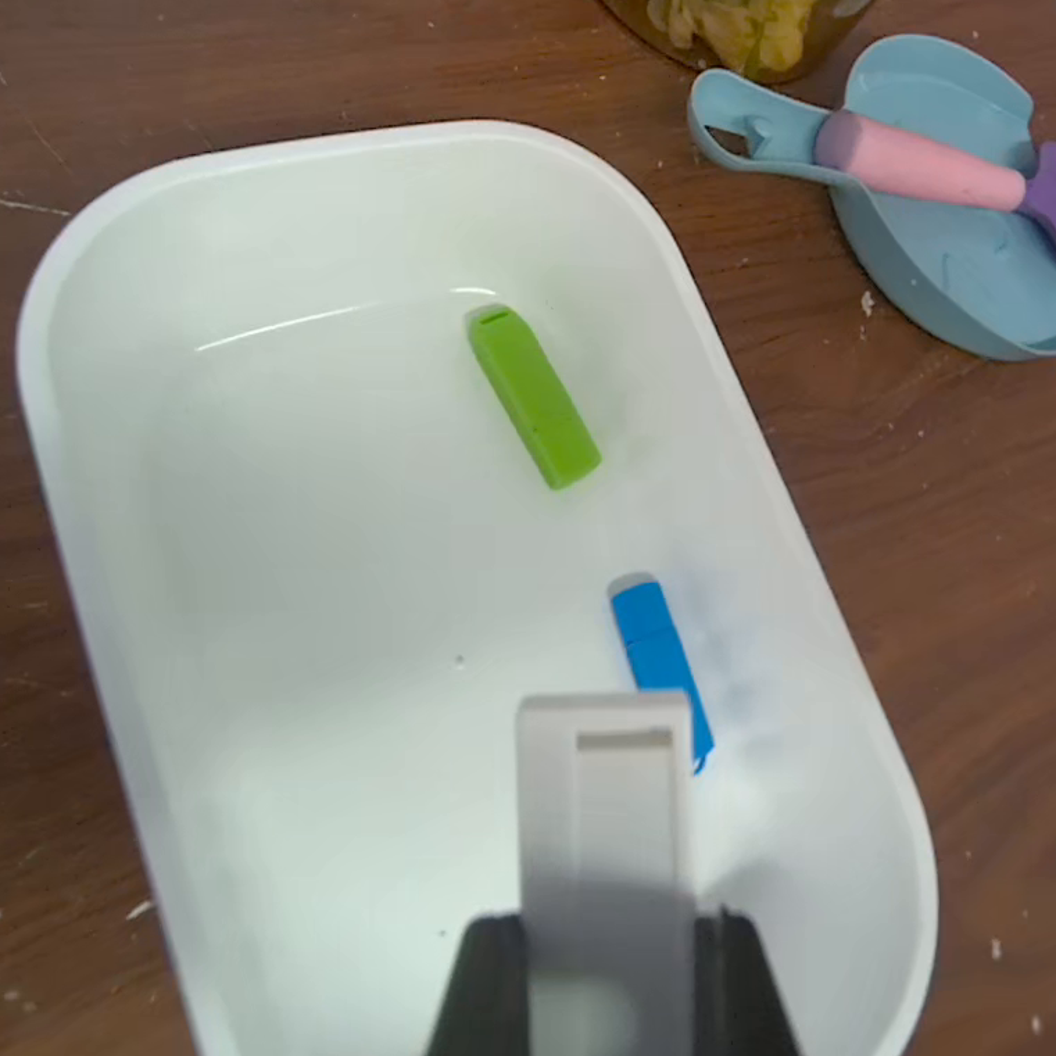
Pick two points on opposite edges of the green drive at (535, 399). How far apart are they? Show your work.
True size ≈ 5.9 cm
Edge pixels: (483, 309), (581, 479)
Size in the image = √((581 − 483)² + (479 − 309)²) = 196 px
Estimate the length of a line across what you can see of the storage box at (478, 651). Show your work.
True size ≈ 16.3 cm
Edge pixels: (115, 752), (816, 559)
Size in the image = √((816 − 115)² + (752 − 559)²) = 727 px
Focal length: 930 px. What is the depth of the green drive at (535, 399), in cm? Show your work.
Depth = focal length × true size ÷ size in the image = 930 × 5.9 ÷ 196 = 28.0 cm
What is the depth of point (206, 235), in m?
0.240
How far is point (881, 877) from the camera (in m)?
0.239
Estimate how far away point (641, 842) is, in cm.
8.2
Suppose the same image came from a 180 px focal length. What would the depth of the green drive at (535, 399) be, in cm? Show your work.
Depth = focal length × true size ÷ size in the image = 180 × 5.9 ÷ 196 = 5.4 cm
